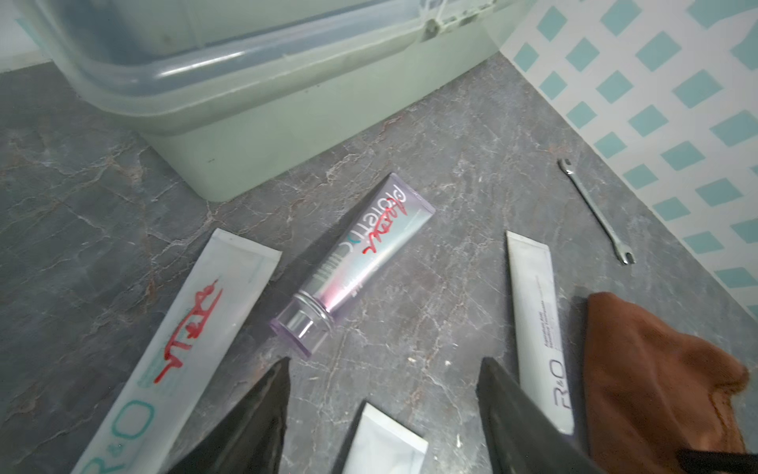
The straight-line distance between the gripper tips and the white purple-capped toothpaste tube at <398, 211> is 14.6 cm.
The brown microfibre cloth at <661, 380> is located 29.0 cm from the end effector's fingertips.
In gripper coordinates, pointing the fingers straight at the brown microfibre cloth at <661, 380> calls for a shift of 24.6 cm to the right and 12.6 cm down.
